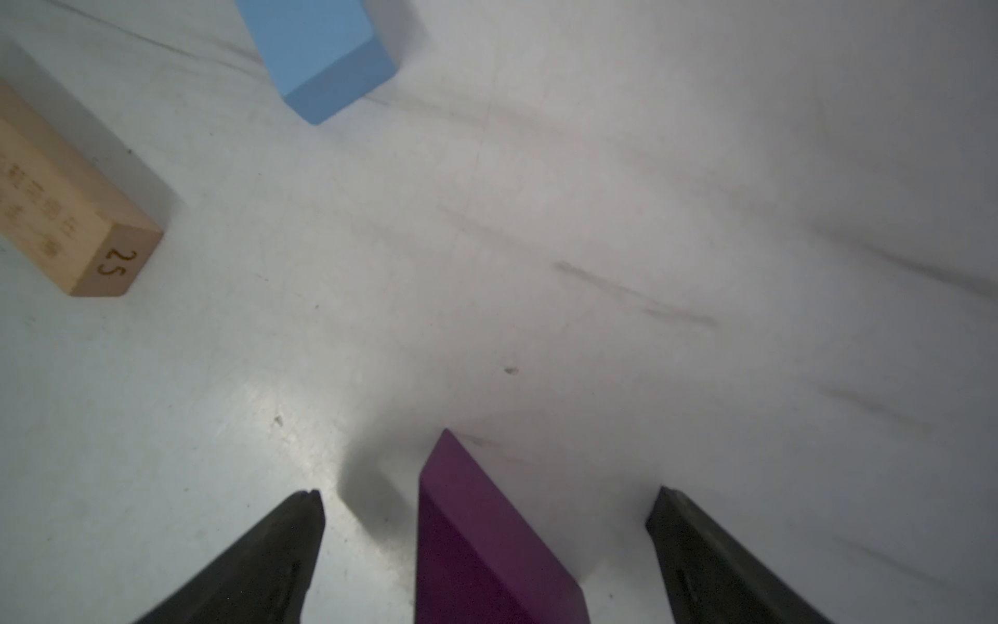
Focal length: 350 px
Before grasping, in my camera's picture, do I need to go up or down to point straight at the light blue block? up
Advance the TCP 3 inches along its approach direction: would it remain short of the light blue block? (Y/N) N
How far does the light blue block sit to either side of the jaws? left by 1.7 inches
